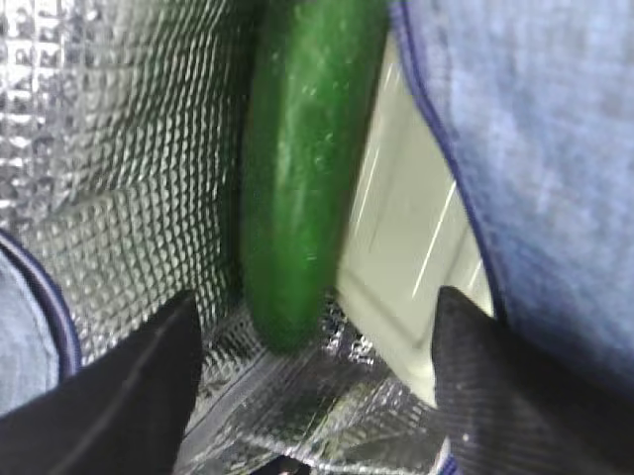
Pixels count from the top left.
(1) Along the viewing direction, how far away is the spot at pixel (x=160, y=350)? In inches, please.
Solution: 3.6
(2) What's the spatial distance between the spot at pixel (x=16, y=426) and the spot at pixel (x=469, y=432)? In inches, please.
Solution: 3.1
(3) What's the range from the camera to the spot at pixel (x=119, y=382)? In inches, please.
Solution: 3.1
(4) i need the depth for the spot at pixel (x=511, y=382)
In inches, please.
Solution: 3.1
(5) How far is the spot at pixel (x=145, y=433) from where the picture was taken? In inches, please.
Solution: 3.3
